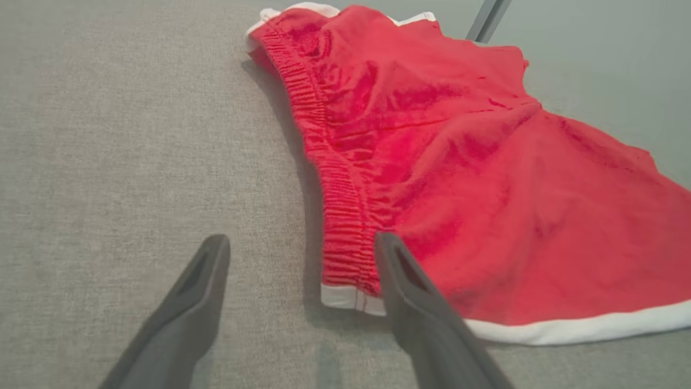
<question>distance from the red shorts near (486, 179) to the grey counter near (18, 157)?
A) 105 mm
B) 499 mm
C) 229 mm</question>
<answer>C</answer>
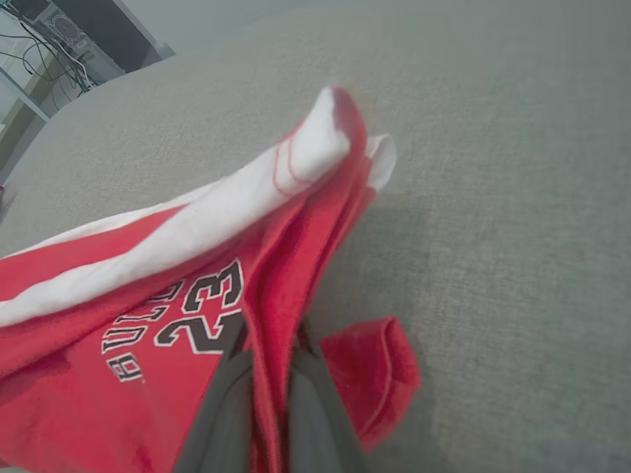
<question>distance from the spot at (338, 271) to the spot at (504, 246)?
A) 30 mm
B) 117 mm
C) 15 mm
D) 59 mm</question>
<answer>D</answer>
